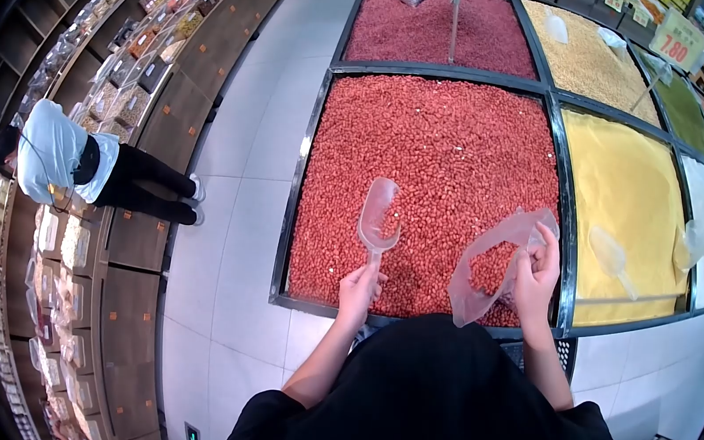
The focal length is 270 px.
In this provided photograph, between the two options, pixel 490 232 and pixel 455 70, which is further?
pixel 455 70

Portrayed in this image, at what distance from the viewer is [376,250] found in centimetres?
57.5

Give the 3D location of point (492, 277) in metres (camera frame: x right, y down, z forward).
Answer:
(0.316, 0.133, 0.548)

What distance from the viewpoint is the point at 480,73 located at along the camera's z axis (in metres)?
0.724

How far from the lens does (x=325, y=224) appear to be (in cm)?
73.6

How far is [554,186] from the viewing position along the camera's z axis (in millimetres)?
606

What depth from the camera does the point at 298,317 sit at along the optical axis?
4.857ft

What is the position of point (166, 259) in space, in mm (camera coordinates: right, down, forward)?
(-1393, 302, 1679)

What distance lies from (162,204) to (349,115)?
4.820 ft

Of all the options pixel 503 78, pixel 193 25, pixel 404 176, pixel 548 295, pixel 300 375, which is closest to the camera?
pixel 548 295

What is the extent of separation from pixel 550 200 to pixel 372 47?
0.804 m

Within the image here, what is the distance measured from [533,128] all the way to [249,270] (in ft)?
5.374

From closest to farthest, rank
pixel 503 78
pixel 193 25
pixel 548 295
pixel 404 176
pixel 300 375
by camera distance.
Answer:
pixel 548 295 → pixel 300 375 → pixel 404 176 → pixel 503 78 → pixel 193 25

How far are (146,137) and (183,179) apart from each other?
44.9cm

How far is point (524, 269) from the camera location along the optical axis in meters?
0.349

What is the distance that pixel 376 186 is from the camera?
670 mm

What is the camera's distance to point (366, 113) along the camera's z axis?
29.85 inches

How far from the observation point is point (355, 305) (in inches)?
19.67

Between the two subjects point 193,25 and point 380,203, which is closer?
point 380,203

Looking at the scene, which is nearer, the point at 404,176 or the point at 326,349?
the point at 326,349

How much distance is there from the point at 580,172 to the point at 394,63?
2.338 ft

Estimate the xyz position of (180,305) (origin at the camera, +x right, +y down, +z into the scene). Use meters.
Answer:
(-1.245, 0.617, 1.601)

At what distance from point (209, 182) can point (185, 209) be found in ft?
0.907
